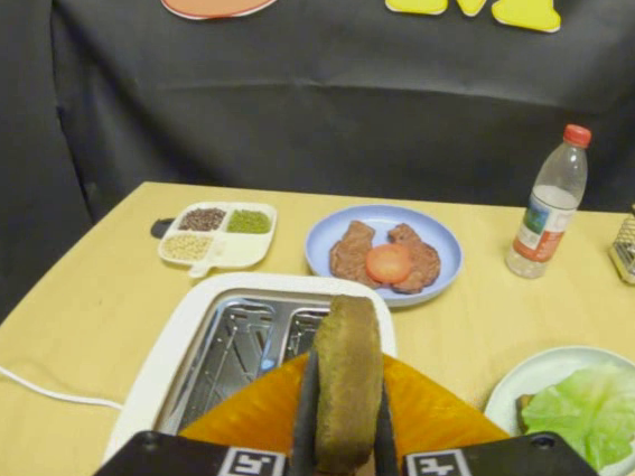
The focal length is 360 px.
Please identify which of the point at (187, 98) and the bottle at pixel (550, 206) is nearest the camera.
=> That's the bottle at pixel (550, 206).
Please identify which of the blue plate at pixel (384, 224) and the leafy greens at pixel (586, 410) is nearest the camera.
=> That's the leafy greens.
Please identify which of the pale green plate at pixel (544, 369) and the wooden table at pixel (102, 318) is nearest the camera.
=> That's the pale green plate.
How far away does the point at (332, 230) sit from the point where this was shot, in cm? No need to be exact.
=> The point at (332, 230) sits about 50 cm away.
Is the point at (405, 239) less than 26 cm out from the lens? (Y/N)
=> N
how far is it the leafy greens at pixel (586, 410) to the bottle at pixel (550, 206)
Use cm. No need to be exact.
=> Close to 27 cm.
